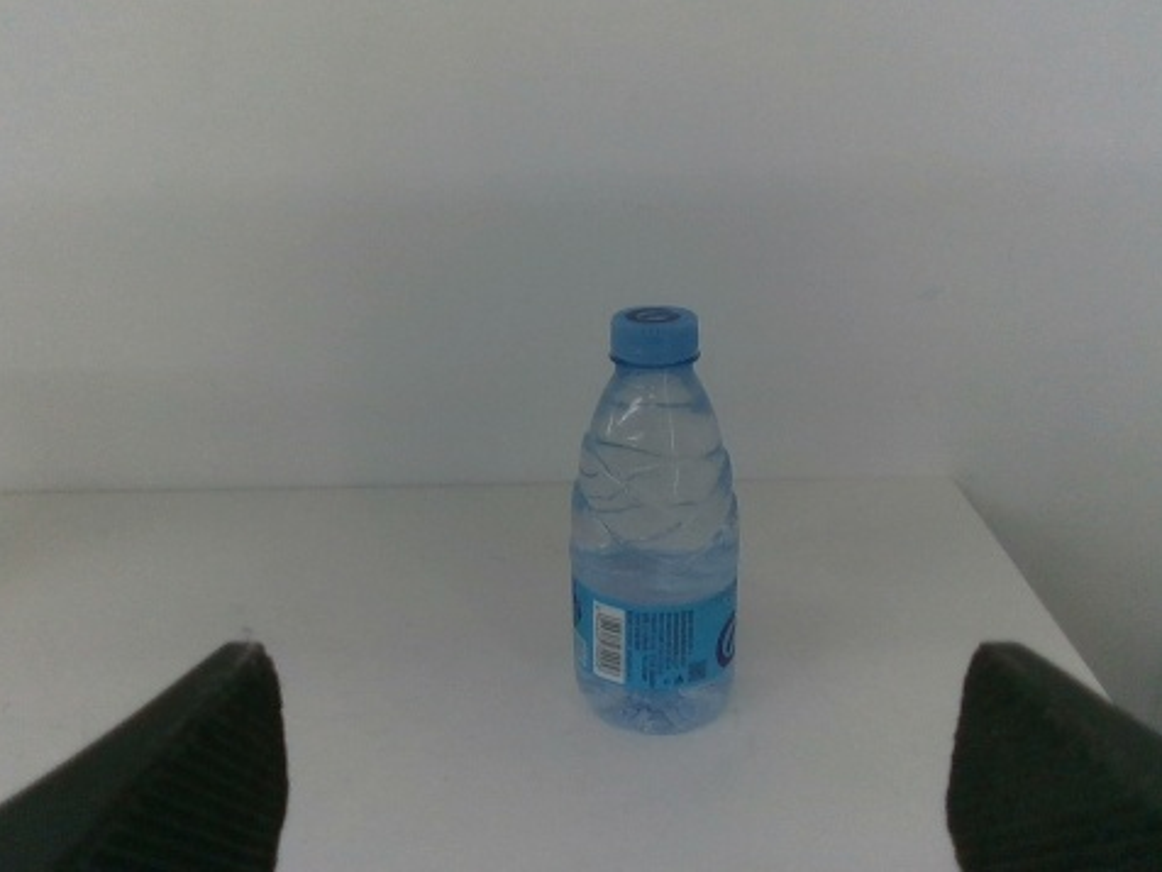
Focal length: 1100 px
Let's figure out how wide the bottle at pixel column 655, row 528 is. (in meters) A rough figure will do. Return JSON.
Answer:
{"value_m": 0.06}
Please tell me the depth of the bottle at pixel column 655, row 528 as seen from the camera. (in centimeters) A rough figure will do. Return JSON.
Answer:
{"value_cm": 40}
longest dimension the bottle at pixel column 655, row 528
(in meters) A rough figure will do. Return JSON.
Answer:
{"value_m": 0.16}
